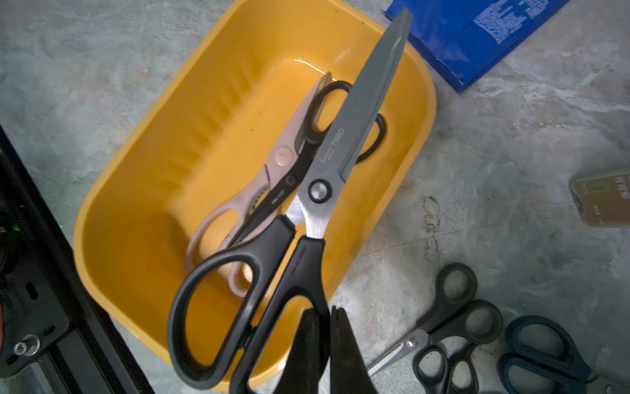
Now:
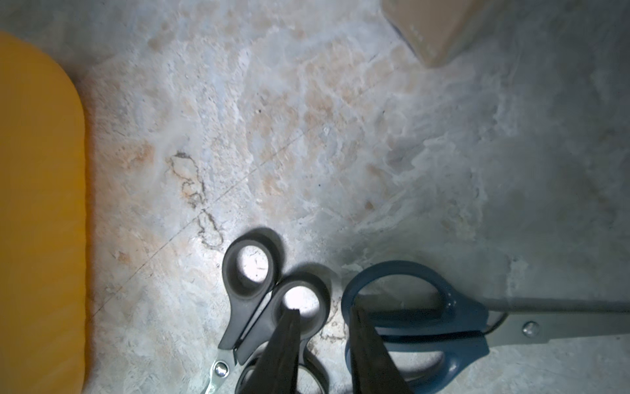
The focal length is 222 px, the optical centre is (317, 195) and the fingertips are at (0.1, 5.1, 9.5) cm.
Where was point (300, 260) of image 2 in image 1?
[482, 293]
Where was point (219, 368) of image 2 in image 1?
[410, 342]
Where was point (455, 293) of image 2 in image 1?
[575, 350]
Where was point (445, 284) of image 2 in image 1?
[571, 341]
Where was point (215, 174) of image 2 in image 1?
[449, 219]
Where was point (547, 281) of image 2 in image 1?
[619, 366]
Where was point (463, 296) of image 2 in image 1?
[578, 354]
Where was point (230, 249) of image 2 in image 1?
[450, 268]
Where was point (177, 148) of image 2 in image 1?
[431, 194]
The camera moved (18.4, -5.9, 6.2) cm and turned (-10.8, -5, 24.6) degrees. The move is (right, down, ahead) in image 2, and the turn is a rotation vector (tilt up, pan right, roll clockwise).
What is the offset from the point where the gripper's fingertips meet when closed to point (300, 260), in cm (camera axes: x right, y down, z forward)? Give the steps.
Match in image 1: (482, 293)
Lens distortion: small
Corrected for the turn = (482, 293) rotated by (10.8, 5, -24.6) degrees = (526, 170)
Parallax in x = 526 - 300 = 226 px
Pixels from centre = 526 - 317 = 209 px
Depth = (focal length × move right - pixels from centre × move ahead) / parallax = (222 × 18.4 - 209 × 6.2) / 226 = (4084.8 - 1295.8) / 226 = 2789 / 226 = 12.3 cm
Right of the camera ≈ -1.0 cm
Down from the camera ≈ 3.4 cm
Offset = (right, down, depth) - fingertips = (-1.0, 3.4, 12.3) - (0.1, 5.1, 9.5) = (-1.1, -1.7, 2.8) cm
Would closing now pinch that exact spot? no
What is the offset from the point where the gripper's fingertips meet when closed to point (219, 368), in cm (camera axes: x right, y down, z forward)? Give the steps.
Match in image 1: (410, 342)
Lens distortion: small
Corrected for the turn = (410, 342) rotated by (10.8, 5, -24.6) degrees = (468, 242)
Parallax in x = 468 - 219 = 249 px
Pixels from centre = 468 - 317 = 151 px
Depth = (focal length × move right - pixels from centre × move ahead) / parallax = (222 × 18.4 - 151 × 6.2) / 249 = (4084.8 - 936.2) / 249 = 3148.6 / 249 = 12.6 cm
Right of the camera ≈ -5.6 cm
Down from the camera ≈ 9.2 cm
Offset = (right, down, depth) - fingertips = (-5.6, 9.2, 12.6) - (0.1, 5.1, 9.5) = (-5.7, 4.1, 3.1) cm
Would closing now pinch that exact spot? no
